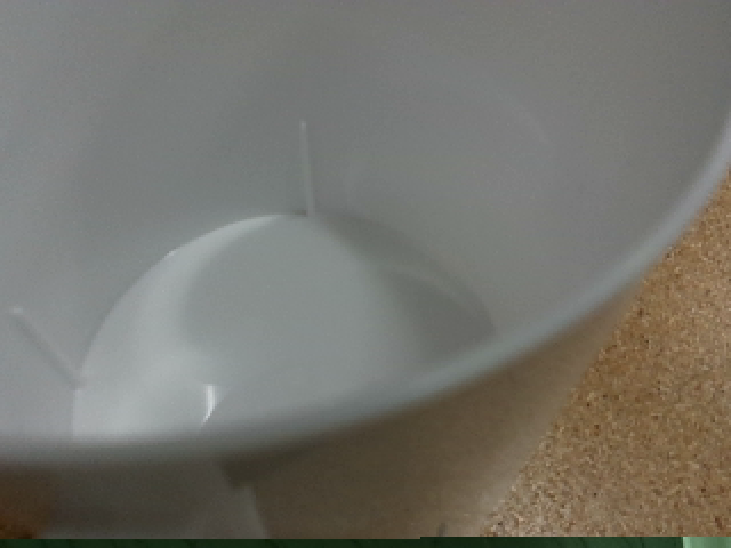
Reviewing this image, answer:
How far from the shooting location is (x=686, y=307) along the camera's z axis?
0.627 ft

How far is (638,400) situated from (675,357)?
17mm

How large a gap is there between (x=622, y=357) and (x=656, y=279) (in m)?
0.03

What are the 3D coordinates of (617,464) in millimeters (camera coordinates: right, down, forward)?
(58, 46, 171)

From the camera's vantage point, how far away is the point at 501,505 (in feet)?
0.54

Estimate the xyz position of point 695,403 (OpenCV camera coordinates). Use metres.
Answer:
(0.081, 0.033, 0.178)

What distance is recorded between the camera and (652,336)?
0.19 m

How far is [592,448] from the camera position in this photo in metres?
0.17

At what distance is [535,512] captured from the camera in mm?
165

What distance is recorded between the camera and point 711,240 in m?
0.20

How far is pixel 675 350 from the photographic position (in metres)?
0.18

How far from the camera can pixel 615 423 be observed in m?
0.17

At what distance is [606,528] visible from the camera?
0.16 m

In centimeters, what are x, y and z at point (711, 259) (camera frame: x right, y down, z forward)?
(9.4, -0.4, 19.8)
